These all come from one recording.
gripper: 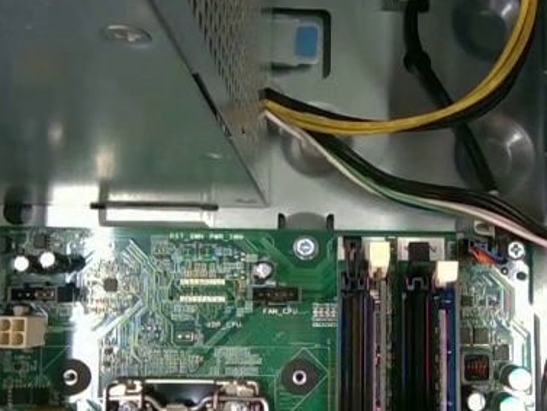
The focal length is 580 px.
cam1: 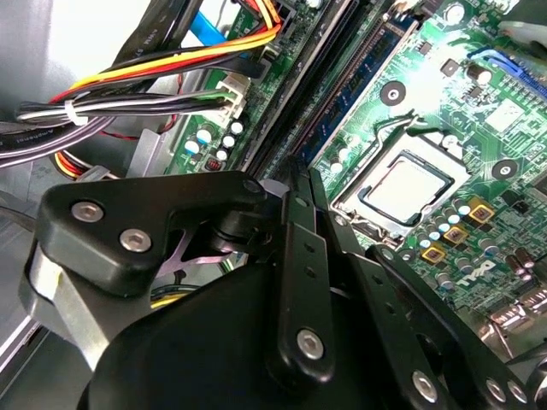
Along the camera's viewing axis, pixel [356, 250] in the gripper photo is 192mm out.
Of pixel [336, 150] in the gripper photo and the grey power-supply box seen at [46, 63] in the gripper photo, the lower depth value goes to the grey power-supply box seen at [46, 63] in the gripper photo.
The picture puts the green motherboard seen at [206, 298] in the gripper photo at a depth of 196mm.
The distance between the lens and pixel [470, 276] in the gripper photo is 190mm.
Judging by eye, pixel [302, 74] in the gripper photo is 218mm from the camera.
